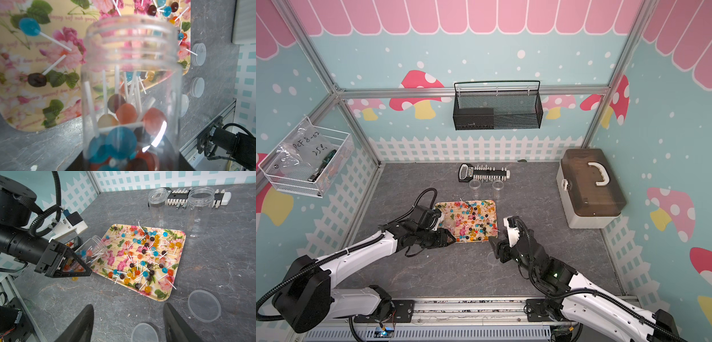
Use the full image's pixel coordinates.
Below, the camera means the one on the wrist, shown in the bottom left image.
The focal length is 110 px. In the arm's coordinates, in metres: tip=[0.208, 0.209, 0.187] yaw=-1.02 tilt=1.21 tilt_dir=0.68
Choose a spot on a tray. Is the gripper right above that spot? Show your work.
Tray: at (162, 294)
Where the gripper would land: (155, 336)
Offset right in the image ≈ 0.030 m
Offset up in the image ≈ 0.075 m
Image right, in the arm's axes = (cos(yaw), sin(yaw)) = (cos(-1.02), sin(-1.02)) = (0.523, -0.852)
Image up, in the arm's axes = (-sin(yaw), cos(yaw)) = (0.852, 0.523)
Move = offset right × image right + offset up × image up = 0.030 × (0.523, -0.852) + 0.075 × (0.852, 0.523) = (0.080, 0.014) m
Goal = tip + move = (0.208, 0.209) + (0.080, 0.014) = (0.288, 0.223) m
Distance to move = √(0.080² + 0.014²) = 0.081 m
Lined up (within 0.02 m)? 0.081 ≥ 0.02, so no
